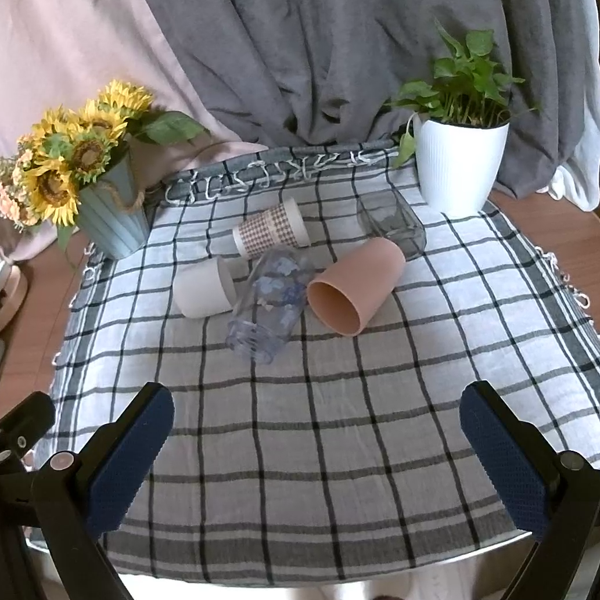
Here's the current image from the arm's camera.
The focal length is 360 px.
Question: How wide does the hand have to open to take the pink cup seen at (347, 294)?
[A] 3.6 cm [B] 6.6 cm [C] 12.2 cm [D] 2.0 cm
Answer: B

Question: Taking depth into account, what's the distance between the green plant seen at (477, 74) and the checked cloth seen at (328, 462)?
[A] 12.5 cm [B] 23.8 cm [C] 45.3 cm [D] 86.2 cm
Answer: C

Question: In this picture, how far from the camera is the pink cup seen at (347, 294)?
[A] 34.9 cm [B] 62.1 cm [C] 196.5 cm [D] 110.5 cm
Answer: A

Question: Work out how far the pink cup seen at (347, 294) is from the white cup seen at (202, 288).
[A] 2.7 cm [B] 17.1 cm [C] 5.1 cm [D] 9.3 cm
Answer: B

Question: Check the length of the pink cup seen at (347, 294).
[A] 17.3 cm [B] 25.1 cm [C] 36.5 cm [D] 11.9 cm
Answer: D

